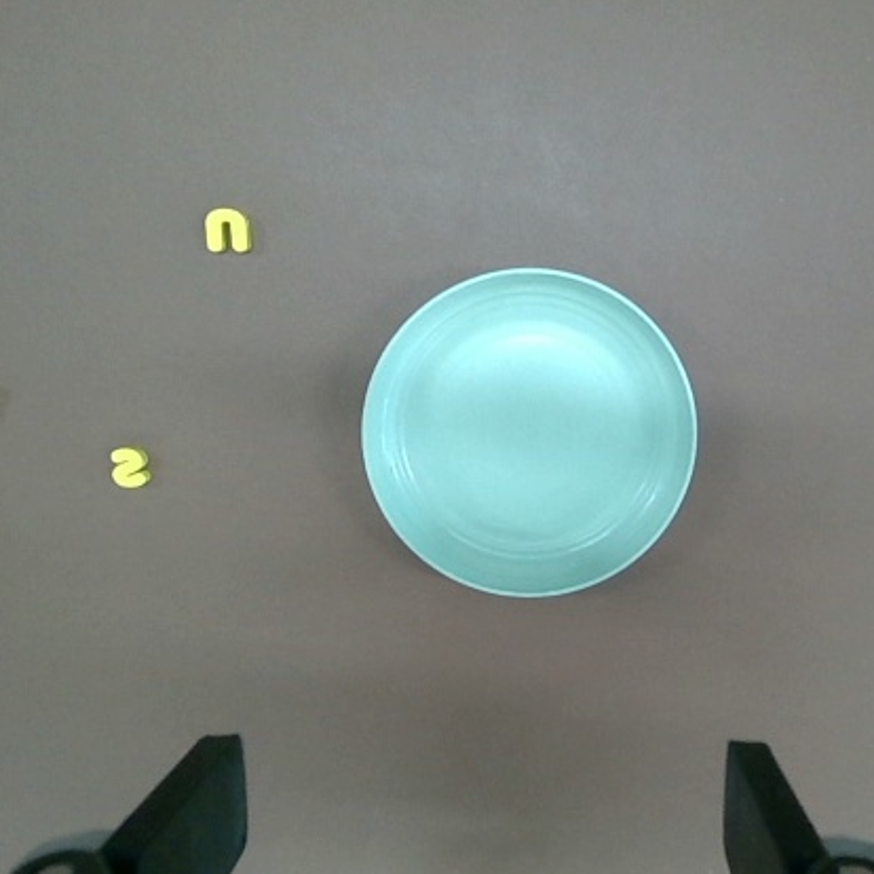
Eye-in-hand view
Operator: Please report the distance between the lens and the blue plate @ <530, 412>. In mm, please.
Robot: 502 millimeters or so.
Operator: Check whether the end effector's approach axis comes within 30 millimeters of the blue plate @ <530, 412>. Return a boolean.
Robot: false
